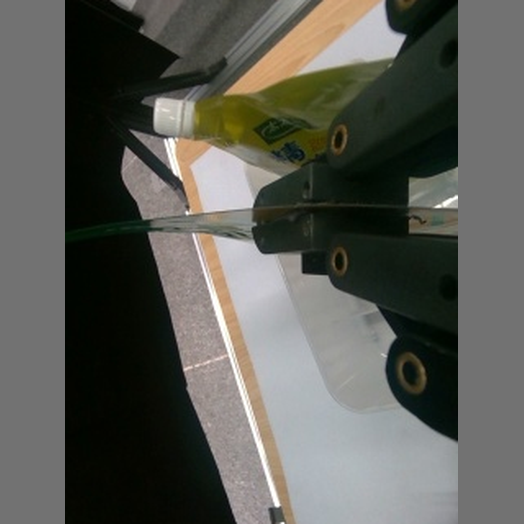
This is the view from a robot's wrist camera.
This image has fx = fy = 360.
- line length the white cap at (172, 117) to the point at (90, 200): 1.243 metres
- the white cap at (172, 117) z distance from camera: 0.189 metres
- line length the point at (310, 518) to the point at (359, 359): 0.223 metres
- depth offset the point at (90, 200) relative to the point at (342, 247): 1.213 metres
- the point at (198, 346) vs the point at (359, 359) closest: the point at (359, 359)
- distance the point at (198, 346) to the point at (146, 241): 0.472 metres
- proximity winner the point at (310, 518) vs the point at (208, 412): the point at (310, 518)
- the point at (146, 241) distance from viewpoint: 1.401 metres
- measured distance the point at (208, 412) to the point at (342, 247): 1.519 metres
